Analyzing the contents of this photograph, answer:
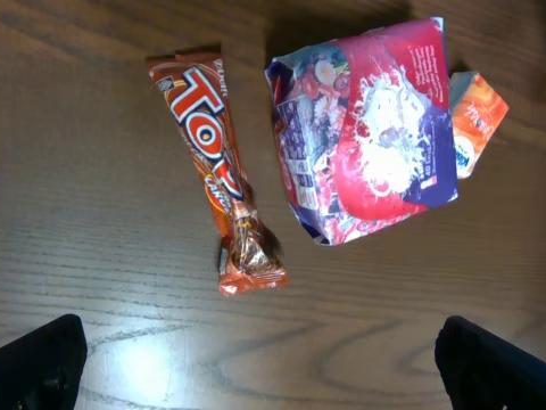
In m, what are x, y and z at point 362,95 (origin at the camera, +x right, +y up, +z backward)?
(0.055, 0.068, -0.231)

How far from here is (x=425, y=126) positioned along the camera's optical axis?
0.253 m

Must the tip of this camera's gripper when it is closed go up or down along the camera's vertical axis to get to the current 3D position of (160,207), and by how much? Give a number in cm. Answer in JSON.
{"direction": "up", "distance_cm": 3.2}

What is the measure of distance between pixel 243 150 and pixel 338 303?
160 millimetres

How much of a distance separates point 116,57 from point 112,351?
209mm

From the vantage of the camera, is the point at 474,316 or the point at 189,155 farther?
the point at 474,316

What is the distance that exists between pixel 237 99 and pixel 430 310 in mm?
275

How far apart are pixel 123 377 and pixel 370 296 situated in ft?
0.717

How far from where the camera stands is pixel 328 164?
0.779 feet

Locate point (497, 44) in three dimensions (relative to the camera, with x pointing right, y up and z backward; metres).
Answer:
(0.203, 0.145, -0.338)

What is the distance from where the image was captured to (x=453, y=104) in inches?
11.85

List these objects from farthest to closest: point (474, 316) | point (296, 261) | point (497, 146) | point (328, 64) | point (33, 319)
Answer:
point (474, 316) > point (497, 146) > point (296, 261) > point (33, 319) > point (328, 64)

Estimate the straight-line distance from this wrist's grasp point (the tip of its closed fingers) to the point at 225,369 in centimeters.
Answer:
23.6

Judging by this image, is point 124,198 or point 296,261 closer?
point 124,198

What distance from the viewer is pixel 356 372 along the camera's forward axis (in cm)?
35.2

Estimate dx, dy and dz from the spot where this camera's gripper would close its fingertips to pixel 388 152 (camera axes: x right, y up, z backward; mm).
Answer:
(79, 68, -148)

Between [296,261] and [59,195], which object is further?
[296,261]

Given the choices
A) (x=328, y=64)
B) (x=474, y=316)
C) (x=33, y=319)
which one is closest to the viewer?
(x=328, y=64)

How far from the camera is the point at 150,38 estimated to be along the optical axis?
241 mm

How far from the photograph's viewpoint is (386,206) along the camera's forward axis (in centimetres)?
25.8

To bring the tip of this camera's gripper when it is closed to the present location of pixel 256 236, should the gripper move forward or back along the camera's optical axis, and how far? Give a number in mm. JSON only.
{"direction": "forward", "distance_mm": 165}

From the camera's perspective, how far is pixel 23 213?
9.23 inches

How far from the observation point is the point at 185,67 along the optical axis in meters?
0.235

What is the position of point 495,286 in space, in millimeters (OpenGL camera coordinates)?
(234, -86, -393)

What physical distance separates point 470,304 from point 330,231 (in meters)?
0.230

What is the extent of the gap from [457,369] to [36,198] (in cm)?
25.1

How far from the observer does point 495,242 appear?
382 millimetres
